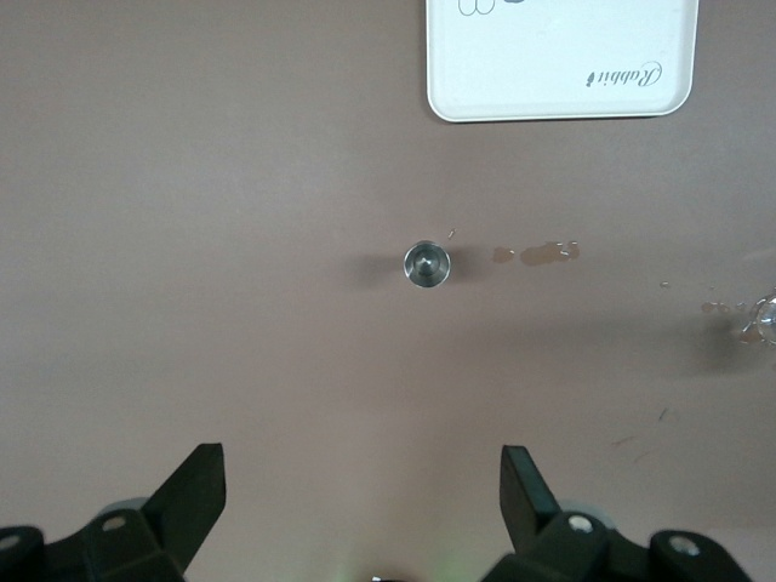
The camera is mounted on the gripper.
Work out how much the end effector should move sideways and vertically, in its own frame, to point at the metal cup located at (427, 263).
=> 4.7 centimetres to the right, then 6.7 centimetres up
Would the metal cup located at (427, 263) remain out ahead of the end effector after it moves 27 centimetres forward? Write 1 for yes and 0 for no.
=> 1
